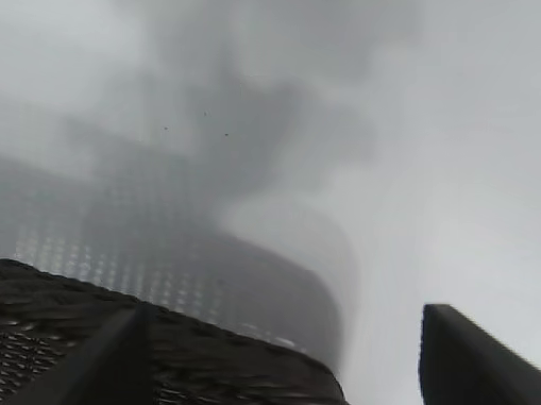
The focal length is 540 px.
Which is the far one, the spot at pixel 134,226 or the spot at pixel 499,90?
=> The spot at pixel 134,226
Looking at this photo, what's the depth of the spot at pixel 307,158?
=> Approximately 12.4 inches
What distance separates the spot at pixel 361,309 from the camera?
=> Approximately 11.8 inches
